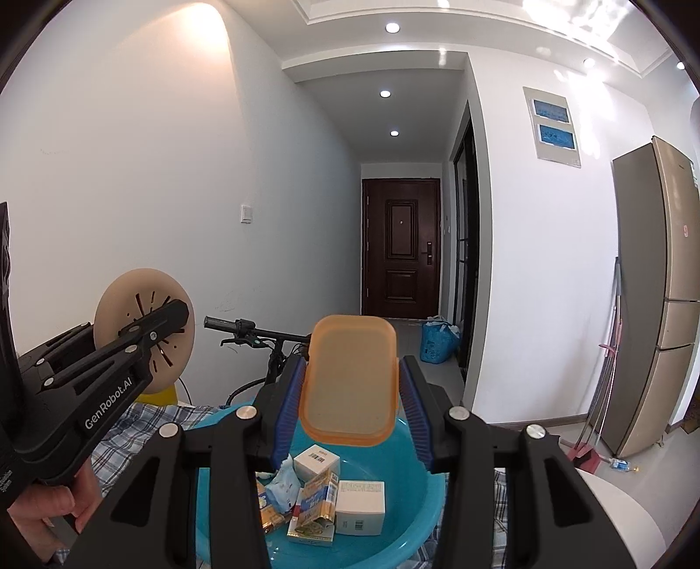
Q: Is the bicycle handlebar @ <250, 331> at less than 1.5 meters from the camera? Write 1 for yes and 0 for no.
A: 1
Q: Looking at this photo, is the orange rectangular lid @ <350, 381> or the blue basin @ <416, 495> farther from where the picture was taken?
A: For the orange rectangular lid @ <350, 381> versus the blue basin @ <416, 495>, the deeper object is the blue basin.
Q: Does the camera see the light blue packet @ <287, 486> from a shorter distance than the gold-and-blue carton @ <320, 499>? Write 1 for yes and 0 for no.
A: 0
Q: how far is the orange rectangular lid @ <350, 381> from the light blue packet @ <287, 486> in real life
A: Going straight from the light blue packet @ <287, 486> to the orange rectangular lid @ <350, 381> covers 0.3 meters.
